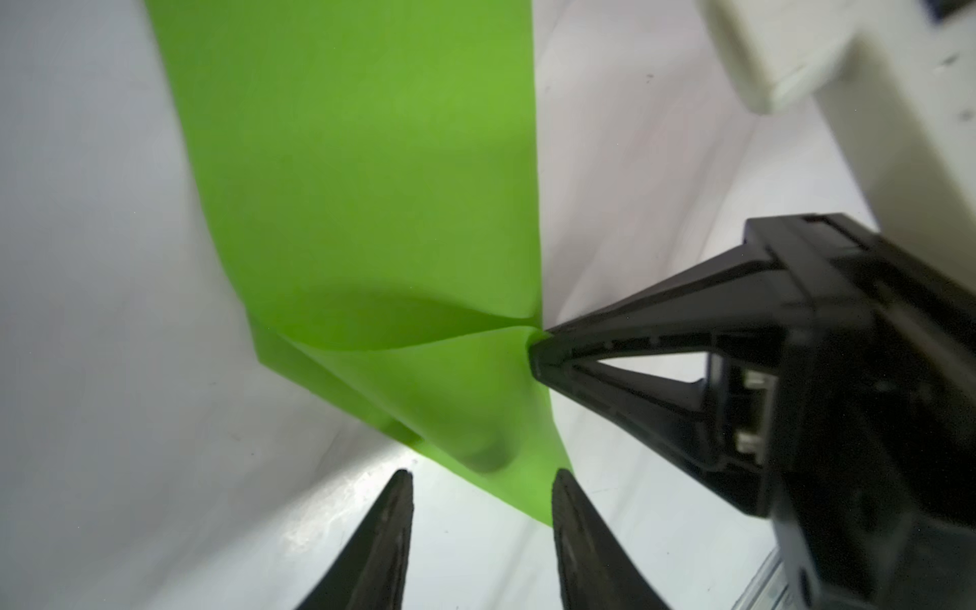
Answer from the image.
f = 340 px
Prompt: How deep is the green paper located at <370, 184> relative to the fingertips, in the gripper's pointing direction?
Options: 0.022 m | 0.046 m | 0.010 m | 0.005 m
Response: 0.046 m

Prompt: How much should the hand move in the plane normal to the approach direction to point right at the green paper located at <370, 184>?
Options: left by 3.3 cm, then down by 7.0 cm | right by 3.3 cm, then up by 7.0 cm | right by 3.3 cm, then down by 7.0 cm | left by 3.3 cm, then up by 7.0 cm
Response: left by 3.3 cm, then up by 7.0 cm

